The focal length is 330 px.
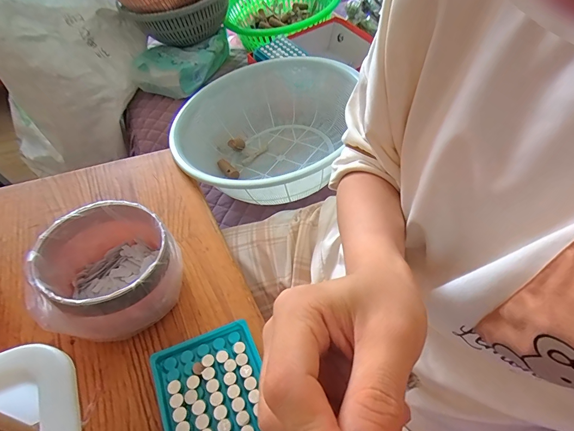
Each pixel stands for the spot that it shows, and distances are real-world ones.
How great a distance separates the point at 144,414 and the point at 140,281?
120 mm

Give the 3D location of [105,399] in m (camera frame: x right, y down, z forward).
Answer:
(-0.164, 0.166, 0.302)

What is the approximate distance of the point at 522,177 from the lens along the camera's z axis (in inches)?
7.52

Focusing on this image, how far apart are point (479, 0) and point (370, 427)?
222 mm

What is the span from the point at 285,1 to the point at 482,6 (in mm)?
932

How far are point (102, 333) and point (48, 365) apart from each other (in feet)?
0.342

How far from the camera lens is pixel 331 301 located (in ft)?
0.449

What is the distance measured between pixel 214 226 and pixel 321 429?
1.175 feet

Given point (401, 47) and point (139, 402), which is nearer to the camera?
point (401, 47)

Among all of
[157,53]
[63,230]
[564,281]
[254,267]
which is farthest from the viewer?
[157,53]

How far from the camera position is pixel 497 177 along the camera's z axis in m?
0.202

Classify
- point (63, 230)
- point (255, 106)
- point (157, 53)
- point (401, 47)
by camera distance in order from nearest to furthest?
point (401, 47)
point (63, 230)
point (255, 106)
point (157, 53)

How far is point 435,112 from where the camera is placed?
0.763ft

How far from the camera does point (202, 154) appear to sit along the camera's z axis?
61.4cm

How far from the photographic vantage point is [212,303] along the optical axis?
1.222 ft

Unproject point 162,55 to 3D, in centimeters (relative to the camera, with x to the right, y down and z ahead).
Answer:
(-28.7, -36.7, 76.9)

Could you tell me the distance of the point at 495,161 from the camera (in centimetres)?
19.9

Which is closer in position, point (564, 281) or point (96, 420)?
point (564, 281)

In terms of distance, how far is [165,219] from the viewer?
1.446 ft

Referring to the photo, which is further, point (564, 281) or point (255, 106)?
point (255, 106)

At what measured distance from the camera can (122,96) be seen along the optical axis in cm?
74.3

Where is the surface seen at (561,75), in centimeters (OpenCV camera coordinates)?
(13.7, -6.9, 16.6)

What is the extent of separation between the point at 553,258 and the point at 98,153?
0.875 m
